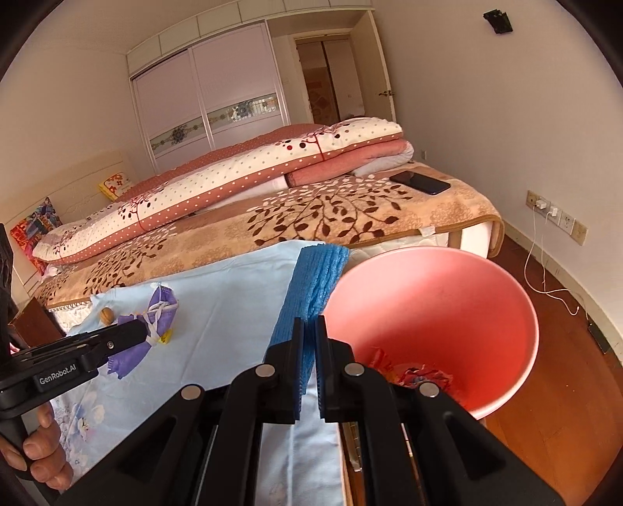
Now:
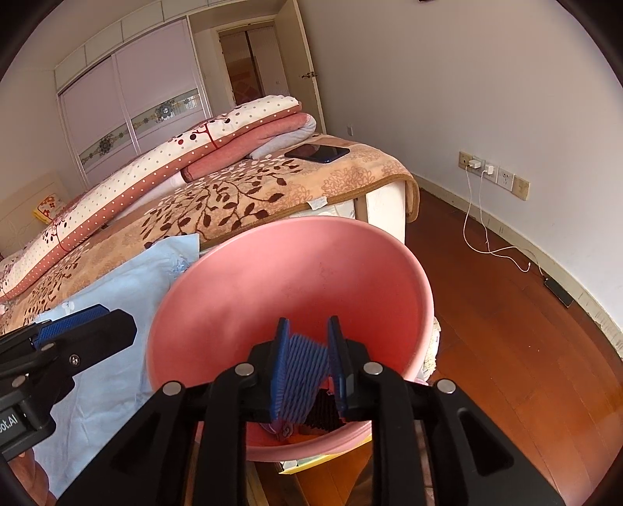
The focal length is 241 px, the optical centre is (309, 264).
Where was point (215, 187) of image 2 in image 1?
[327, 198]
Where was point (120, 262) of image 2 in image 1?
[227, 253]
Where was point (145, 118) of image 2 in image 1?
[222, 114]
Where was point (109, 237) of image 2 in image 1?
[205, 226]
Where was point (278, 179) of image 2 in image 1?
[393, 203]
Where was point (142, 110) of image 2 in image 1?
[219, 106]
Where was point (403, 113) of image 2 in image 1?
[478, 144]
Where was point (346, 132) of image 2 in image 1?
[420, 155]
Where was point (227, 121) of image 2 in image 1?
[336, 136]
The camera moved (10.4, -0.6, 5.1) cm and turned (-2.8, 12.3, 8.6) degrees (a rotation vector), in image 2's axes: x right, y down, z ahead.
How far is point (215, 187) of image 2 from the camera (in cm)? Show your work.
Same point in image 1: (327, 198)
Lens distortion: too large to triangulate
Depth by eye: about 46.0 cm
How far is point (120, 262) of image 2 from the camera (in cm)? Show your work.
Same point in image 1: (227, 253)
Lens distortion: too large to triangulate
Depth by eye: about 36.2 cm
